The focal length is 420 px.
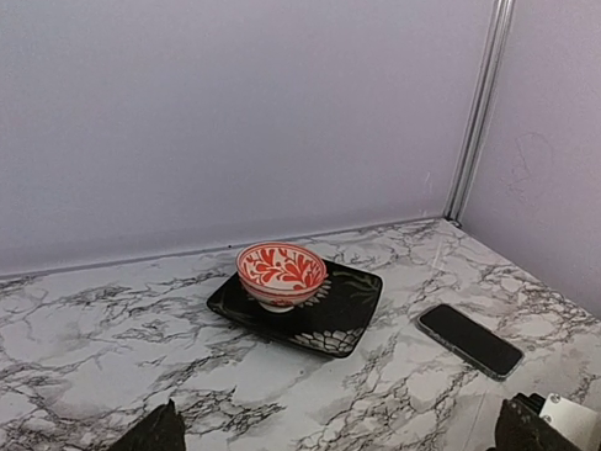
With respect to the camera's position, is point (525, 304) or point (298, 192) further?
point (298, 192)

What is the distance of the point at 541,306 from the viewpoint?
61.3 centimetres

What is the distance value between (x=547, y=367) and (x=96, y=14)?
76.5 centimetres

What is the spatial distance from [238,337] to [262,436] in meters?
0.148

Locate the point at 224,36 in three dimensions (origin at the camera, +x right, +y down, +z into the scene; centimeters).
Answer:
(-11.2, -26.9, 54.8)

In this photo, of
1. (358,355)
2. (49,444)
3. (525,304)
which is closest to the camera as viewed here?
(49,444)

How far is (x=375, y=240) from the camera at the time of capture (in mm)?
762

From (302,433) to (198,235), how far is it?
389mm

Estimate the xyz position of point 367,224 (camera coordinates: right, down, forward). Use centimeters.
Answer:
(13.7, -0.1, 84.2)

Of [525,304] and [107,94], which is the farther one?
[525,304]

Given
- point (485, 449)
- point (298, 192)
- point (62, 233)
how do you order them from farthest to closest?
point (298, 192) > point (62, 233) > point (485, 449)

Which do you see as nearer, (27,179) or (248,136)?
(27,179)

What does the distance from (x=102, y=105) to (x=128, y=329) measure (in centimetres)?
29.8

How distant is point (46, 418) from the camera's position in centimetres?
33.3

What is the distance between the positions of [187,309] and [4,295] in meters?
0.270

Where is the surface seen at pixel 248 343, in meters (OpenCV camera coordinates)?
(-0.064, 0.140, 0.484)

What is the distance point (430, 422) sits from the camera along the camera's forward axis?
1.297 ft

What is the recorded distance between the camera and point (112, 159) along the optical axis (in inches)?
21.73

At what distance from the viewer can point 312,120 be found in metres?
0.678

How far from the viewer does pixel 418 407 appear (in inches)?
16.29

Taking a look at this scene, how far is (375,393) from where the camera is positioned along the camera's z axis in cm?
43.0

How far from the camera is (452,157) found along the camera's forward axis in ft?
2.892

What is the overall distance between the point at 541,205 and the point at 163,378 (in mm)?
757
